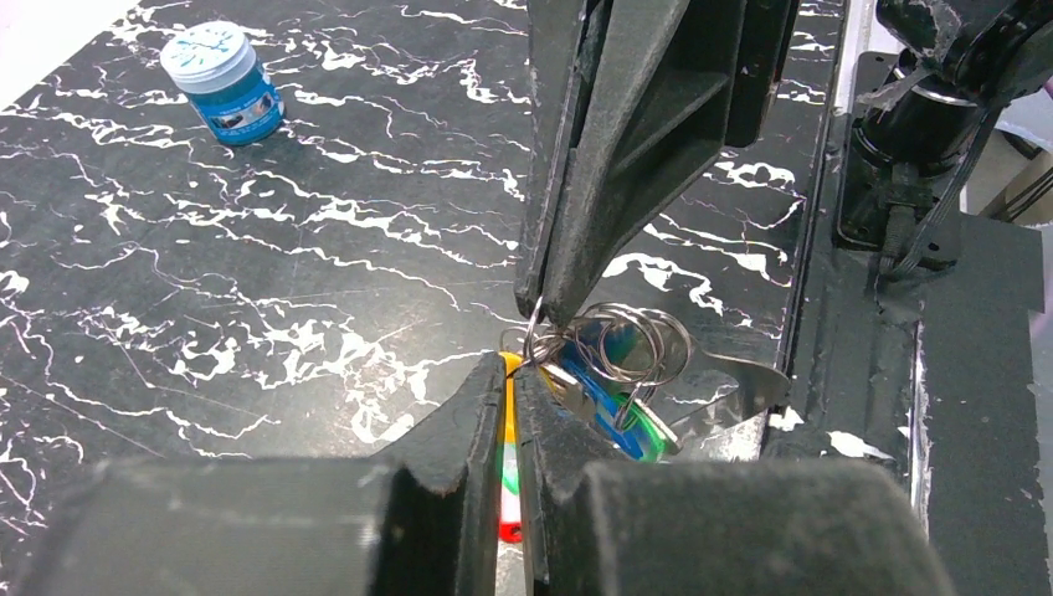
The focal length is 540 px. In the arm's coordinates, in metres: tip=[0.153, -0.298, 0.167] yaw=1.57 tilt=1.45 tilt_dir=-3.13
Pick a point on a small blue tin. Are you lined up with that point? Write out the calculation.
Small blue tin: at (210, 62)
Spot straight below the gripper: (533, 497)
Error right in the image ≈ -0.230 m
Error up in the image ≈ 0.294 m
Image right, in the arm's axes = (cos(yaw), sin(yaw)) = (cos(1.57), sin(1.57)) = (0.001, 1.000)
Image up, in the arm's axes = (-sin(yaw), cos(yaw)) = (-1.000, 0.001)
Move = error right * image right + error up * image up = -0.230 * (0.001, 1.000) + 0.294 * (-1.000, 0.001) = (-0.294, -0.230) m
Target = tip + move = (0.153, -0.298) + (-0.294, -0.230) = (-0.141, -0.528) m
Distance to move = sqrt((-0.294)^2 + (-0.230)^2) = 0.373 m
Lined up (within 0.02 m)? 0.373 >= 0.02, so no
